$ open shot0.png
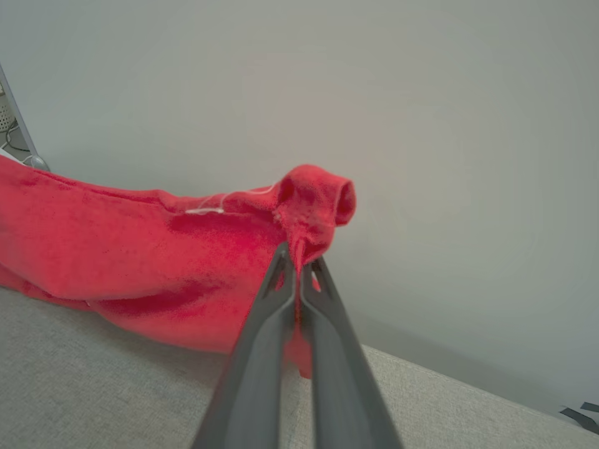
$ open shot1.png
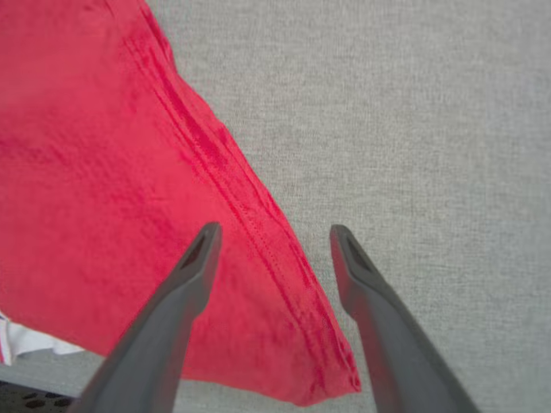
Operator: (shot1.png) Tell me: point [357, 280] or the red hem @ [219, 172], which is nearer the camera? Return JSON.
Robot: {"estimate": "point [357, 280]"}
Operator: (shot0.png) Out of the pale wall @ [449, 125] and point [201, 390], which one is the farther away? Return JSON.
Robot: {"estimate": "pale wall @ [449, 125]"}
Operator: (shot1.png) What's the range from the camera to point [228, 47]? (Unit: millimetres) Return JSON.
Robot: {"estimate_mm": 171}
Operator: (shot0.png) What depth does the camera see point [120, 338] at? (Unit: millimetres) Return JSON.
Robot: {"estimate_mm": 250}
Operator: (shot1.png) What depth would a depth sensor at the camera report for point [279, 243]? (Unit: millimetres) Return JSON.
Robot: {"estimate_mm": 155}
